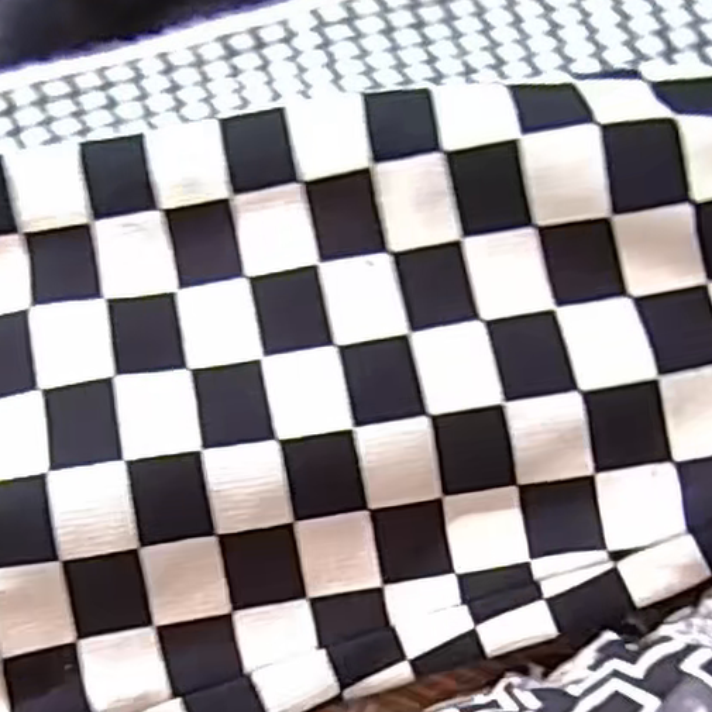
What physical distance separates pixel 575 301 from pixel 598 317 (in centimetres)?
1.3

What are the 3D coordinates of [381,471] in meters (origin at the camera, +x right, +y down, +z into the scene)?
(0.011, 0.052, 0.421)

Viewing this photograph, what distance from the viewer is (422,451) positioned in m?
0.423

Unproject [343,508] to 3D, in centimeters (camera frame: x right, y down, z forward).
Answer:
(-0.6, 6.9, 42.2)

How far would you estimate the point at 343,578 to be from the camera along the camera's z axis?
430mm

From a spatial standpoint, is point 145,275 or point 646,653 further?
point 145,275

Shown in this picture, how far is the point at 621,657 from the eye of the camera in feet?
1.272

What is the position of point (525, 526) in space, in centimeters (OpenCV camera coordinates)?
(7.6, 7.8, 43.1)

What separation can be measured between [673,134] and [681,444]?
0.431 ft

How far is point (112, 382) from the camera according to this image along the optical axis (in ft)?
1.386

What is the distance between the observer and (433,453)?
423 millimetres

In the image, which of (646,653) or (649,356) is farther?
(649,356)

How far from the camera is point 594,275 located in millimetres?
439

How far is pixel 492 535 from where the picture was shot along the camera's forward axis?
0.432 metres

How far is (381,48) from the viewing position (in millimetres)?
496

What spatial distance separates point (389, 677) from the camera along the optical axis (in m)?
0.423

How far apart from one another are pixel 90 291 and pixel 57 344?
3.0 cm

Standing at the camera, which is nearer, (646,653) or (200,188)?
(646,653)

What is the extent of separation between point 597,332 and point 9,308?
26.4 centimetres

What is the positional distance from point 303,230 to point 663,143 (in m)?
0.157

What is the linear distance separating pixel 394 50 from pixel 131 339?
196 millimetres
